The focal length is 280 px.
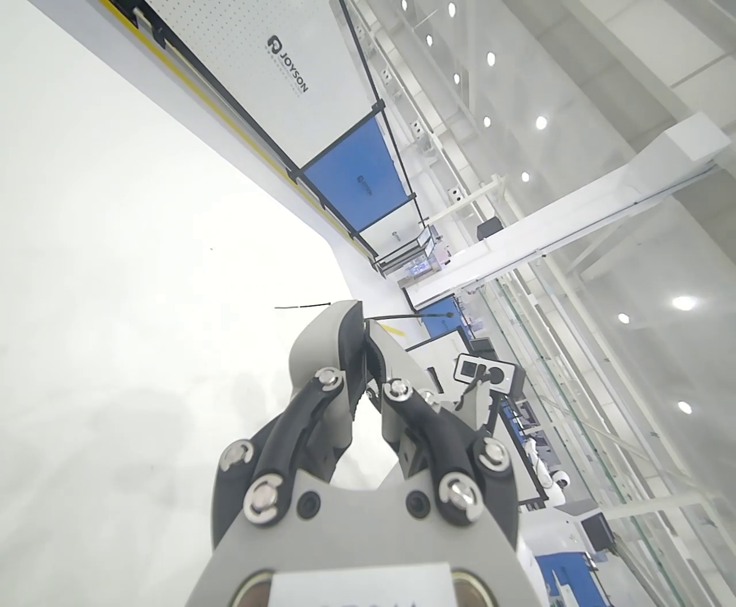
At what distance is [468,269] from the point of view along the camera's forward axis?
3523 millimetres

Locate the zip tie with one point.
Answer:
(414, 314)

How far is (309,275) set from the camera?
1.746 feet

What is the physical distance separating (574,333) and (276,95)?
16.188 ft

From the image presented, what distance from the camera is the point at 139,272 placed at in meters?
0.226

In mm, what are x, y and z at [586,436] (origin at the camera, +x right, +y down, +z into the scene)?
(3717, 1940, 4221)

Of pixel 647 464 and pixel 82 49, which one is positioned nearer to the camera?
pixel 82 49

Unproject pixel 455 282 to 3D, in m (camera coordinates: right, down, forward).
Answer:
(1.310, -0.503, 3.630)

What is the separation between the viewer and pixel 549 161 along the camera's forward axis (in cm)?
362.2

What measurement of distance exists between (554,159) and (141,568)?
16.327ft

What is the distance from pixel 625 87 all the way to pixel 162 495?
4.277m

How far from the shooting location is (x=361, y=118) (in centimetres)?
190.9

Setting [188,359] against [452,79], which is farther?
[452,79]

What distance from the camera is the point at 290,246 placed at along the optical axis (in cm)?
51.2

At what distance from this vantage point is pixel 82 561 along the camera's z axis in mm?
125

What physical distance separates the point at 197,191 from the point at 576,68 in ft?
14.571

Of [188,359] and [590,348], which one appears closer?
[188,359]

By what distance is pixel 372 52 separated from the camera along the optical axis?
4.743m
